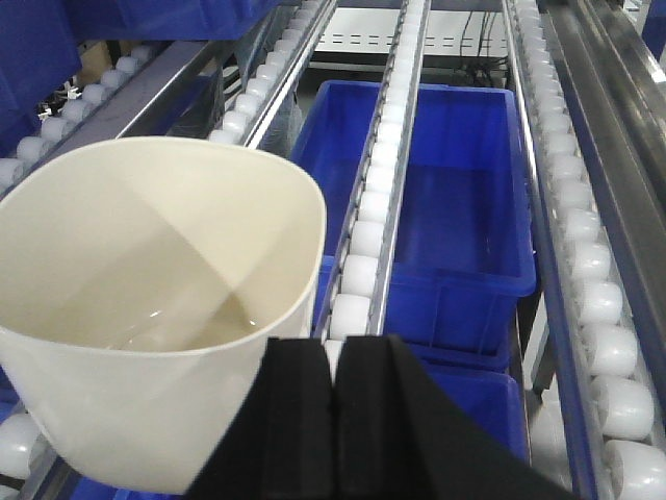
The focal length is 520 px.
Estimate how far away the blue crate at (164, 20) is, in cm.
53.4
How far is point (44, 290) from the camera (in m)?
0.25
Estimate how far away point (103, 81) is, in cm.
56.1
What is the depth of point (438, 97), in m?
0.89
